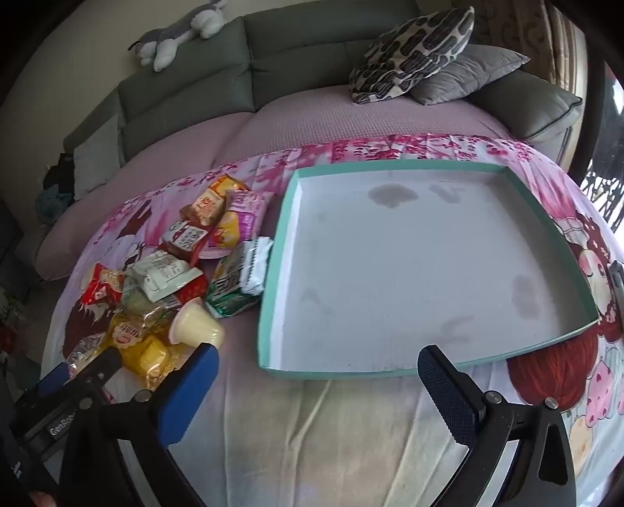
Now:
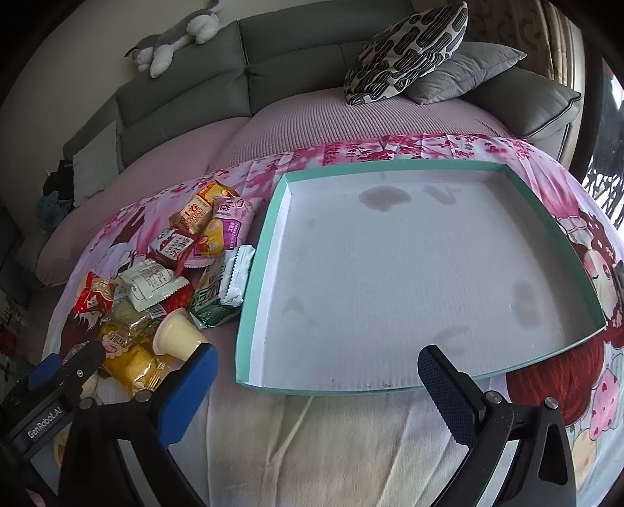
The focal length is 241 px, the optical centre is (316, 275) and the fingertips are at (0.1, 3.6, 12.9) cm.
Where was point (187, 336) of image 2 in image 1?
[204, 325]
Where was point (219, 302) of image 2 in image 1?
[240, 291]
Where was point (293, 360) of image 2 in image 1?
[311, 347]
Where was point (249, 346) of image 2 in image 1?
[269, 333]
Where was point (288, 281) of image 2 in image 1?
[302, 272]
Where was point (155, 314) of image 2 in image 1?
[169, 304]
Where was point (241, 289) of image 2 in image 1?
[261, 278]
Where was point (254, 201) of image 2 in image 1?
[267, 195]
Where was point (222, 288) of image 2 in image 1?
[242, 277]
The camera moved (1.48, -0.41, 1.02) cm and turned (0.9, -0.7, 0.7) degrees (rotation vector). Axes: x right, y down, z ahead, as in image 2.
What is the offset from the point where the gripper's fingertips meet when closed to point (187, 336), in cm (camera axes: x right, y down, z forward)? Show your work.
Match in image 1: (204, 325)
Lens distortion: too large to triangulate
Depth by eye ≈ 16.7 cm
Right of the camera ≈ -10.2 cm
Down from the camera ≈ 4.8 cm
From the fingertips = (right, down, depth) - fingertips = (-10.2, 4.8, 16.7) - (0.1, 3.6, 12.9) = (-10.3, 1.2, 3.8) cm
Is that point where the fingertips would close? no
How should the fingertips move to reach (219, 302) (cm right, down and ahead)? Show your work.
Match in image 1: (240, 291)
Lens distortion: too large to triangulate
Depth by eye ≈ 15.8 cm
Right of the camera ≈ -6.8 cm
Down from the camera ≈ 1.9 cm
From the fingertips = (right, down, depth) - fingertips = (-6.8, 1.9, 15.8) - (0.1, 3.6, 12.9) = (-6.9, -1.7, 2.9) cm
Is that point where the fingertips would close? no
